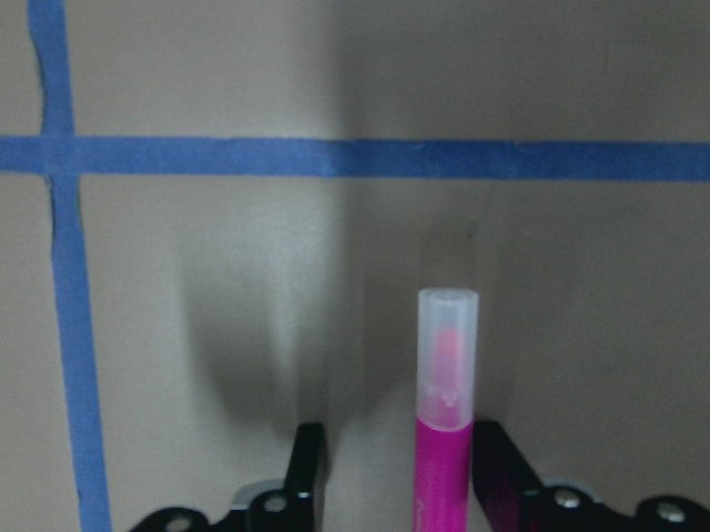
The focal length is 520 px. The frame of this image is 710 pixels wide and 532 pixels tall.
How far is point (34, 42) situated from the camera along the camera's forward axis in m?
0.138

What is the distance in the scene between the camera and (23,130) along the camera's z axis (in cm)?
14.5

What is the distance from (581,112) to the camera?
13.7 centimetres

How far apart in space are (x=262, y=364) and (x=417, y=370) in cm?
4.8

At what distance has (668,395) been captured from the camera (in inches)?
6.08

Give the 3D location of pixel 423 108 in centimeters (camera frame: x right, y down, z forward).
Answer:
(1.6, -4.2, 13.9)

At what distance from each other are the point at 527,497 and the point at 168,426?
0.112 m

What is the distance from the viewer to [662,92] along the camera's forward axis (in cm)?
13.5

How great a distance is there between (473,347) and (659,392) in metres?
0.059

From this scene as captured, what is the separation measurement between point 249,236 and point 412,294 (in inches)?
1.99

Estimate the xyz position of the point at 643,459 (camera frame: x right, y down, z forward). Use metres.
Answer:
(0.086, 0.060, 0.159)

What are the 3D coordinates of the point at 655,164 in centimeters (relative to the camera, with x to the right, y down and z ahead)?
(7.9, -2.7, 14.0)

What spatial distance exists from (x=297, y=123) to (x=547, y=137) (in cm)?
6.8

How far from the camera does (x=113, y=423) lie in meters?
0.166

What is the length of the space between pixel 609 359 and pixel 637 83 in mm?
77

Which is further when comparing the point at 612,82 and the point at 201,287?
the point at 201,287

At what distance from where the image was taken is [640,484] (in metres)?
0.161

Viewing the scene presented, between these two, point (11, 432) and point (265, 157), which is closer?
point (265, 157)

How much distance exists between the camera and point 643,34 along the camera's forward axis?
0.131 m

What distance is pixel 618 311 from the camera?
14.8 centimetres
